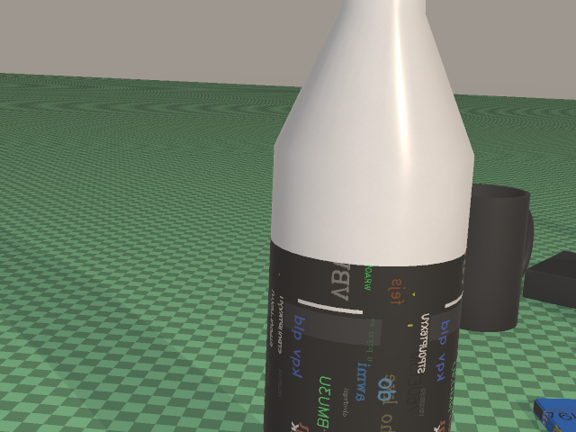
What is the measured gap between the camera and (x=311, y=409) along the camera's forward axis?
297 millimetres

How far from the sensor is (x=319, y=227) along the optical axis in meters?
0.284

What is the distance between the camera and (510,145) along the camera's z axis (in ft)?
6.922

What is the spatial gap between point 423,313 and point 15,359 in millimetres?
377

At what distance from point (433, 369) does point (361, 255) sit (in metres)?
0.054

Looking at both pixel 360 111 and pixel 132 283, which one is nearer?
pixel 360 111

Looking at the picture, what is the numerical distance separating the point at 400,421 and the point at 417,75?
0.124m

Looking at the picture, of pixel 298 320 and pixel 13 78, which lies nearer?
pixel 298 320

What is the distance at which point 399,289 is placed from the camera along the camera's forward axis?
0.929 feet

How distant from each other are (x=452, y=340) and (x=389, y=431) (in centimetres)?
4.1

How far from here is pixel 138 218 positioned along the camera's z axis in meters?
1.048

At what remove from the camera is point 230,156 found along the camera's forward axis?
5.502 ft

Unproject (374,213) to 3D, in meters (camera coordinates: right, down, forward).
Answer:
(0.030, -0.001, 0.277)

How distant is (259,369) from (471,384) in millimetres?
147

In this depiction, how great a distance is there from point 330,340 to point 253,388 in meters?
0.263

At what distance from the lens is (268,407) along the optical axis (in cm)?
31.9

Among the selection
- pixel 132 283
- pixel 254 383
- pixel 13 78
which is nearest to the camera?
pixel 254 383

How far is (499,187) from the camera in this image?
0.708m

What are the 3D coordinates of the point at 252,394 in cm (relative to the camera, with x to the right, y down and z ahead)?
(-2.3, 11.7, 53.0)

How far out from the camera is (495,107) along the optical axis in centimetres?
367.4

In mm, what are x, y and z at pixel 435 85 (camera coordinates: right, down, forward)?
(52, -46, 286)

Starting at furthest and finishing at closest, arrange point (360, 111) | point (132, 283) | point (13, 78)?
point (13, 78)
point (132, 283)
point (360, 111)
